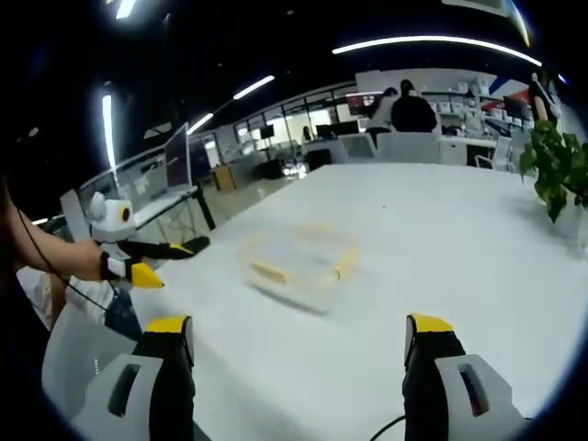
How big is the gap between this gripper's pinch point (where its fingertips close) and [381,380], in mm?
133

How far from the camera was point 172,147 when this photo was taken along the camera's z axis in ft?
2.221

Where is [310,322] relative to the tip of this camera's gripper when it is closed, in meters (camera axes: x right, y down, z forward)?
(0.006, 0.075, 0.113)

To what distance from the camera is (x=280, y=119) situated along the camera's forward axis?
5.140 metres

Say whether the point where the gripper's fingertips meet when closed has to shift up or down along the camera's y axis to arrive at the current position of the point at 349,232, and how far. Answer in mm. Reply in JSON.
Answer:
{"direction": "up", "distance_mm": 41}

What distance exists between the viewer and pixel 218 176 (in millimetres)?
4818

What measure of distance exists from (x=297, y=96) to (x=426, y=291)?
19.785ft

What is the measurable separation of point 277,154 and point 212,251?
16.915 feet

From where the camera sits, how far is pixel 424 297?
220mm

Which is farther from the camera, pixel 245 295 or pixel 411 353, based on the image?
pixel 245 295

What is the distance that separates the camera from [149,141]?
3819 mm

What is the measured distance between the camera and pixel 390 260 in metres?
0.310

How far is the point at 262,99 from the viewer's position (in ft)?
16.007

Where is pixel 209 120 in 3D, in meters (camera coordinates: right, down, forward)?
(-2.614, -3.169, 4.804)

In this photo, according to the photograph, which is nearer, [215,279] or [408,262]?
[408,262]

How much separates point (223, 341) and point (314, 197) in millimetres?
546

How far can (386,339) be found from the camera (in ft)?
0.614

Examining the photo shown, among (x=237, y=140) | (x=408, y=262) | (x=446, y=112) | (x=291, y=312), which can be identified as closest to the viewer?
(x=291, y=312)

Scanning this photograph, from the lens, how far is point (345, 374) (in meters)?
0.163

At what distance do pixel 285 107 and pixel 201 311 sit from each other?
5.971 m

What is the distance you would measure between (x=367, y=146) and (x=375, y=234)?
173.6cm

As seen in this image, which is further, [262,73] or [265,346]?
[262,73]

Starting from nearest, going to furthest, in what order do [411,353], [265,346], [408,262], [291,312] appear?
[411,353], [265,346], [291,312], [408,262]

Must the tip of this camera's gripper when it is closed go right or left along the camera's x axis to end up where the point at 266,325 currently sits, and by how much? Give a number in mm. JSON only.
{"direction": "left", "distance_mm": 54}

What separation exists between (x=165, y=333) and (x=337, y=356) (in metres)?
0.190

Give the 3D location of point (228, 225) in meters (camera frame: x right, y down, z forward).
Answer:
(-0.236, -0.003, 0.640)

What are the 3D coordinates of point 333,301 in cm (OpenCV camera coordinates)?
(5.2, 10.9, 26.5)
